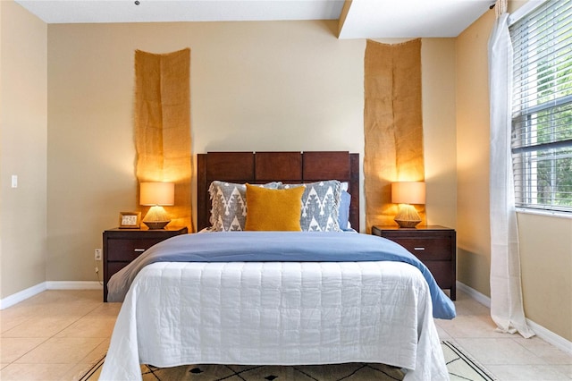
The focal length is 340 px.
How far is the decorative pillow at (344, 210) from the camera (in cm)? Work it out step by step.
Opposite edges: (345, 190), (343, 230)
True size ≈ 36.8 cm
Apparent size = √((345 − 343)² + (230 − 190)²) = 40 px
Distance = focal length × true size / apparent size = 340 × 36.8 / 40 = 312.8 cm
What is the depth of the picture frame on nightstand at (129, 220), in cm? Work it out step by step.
Opposite edges: (119, 220), (140, 220)
True size ≈ 20.0 cm
Apparent size = 140 − 119 = 21 px
Distance = focal length × true size / apparent size = 340 × 20.0 / 21 = 323.8 cm
